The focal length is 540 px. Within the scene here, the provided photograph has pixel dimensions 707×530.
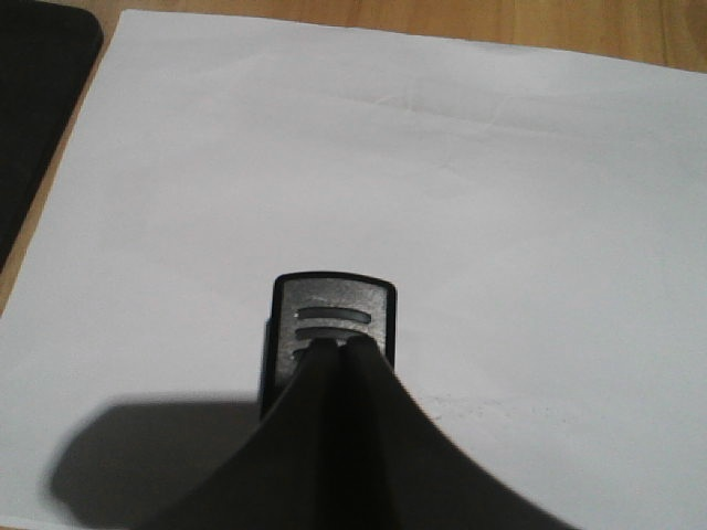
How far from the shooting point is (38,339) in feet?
0.67

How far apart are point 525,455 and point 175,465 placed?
4.66 inches

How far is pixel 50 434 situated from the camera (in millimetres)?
191

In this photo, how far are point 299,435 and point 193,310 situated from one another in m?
0.14

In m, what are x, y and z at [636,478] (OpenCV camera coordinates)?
(0.101, 0.078, 0.184)

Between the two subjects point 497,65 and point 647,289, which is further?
point 497,65

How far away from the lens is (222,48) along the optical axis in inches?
10.27

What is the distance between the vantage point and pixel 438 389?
0.20m

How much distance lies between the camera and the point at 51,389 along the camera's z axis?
0.20 meters

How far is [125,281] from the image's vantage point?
8.38 inches

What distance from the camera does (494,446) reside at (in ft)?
0.61

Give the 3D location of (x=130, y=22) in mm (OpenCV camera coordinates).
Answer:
(-99, -109, 270)

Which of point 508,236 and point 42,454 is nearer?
point 42,454

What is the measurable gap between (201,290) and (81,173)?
0.250ft

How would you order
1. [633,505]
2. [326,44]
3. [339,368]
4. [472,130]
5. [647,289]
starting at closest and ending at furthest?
[339,368] → [633,505] → [647,289] → [472,130] → [326,44]

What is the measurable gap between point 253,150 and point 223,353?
0.288 ft

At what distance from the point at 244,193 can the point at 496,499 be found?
0.590 feet

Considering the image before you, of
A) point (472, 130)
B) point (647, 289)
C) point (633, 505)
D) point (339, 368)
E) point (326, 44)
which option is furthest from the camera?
point (326, 44)

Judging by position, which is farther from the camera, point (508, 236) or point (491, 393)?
point (508, 236)

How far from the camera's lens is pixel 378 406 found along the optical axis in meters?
0.09

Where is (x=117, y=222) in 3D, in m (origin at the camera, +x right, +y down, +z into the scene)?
(-0.087, -0.009, 0.223)

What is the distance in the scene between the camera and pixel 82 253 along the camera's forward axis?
218mm
